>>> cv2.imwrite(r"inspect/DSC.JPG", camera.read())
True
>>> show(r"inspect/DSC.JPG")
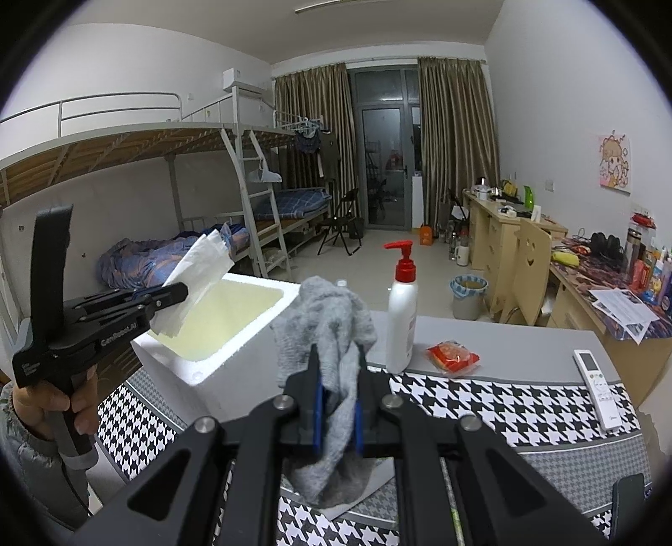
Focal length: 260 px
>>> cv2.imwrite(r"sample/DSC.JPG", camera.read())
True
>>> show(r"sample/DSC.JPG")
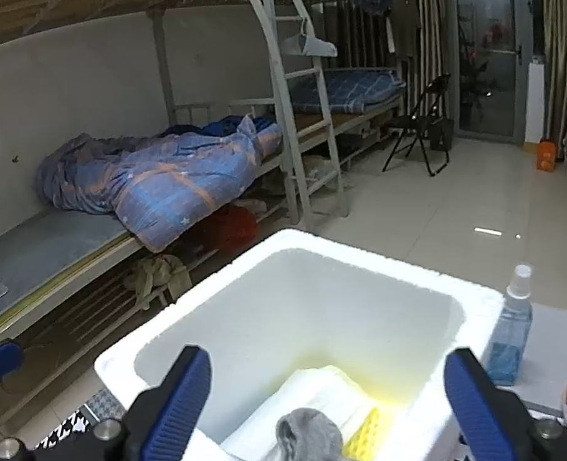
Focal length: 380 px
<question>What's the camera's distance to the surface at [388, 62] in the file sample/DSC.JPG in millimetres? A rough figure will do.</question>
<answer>3483 mm</answer>
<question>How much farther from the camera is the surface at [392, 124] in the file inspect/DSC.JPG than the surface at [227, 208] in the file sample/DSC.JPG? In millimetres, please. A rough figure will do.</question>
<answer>1271 mm</answer>
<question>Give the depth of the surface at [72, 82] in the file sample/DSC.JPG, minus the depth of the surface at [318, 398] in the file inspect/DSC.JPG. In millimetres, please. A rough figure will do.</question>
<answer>1822 mm</answer>
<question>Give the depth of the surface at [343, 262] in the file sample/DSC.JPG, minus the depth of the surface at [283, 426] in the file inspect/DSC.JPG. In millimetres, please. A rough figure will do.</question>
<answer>179 mm</answer>
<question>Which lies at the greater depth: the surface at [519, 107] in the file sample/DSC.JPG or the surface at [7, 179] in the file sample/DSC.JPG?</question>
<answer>the surface at [519, 107] in the file sample/DSC.JPG</answer>
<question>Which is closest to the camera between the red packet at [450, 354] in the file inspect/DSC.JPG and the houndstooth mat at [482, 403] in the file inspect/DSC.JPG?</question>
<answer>the houndstooth mat</answer>
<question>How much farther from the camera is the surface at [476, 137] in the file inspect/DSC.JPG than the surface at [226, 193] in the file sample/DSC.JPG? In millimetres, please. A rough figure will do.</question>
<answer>1258 mm</answer>
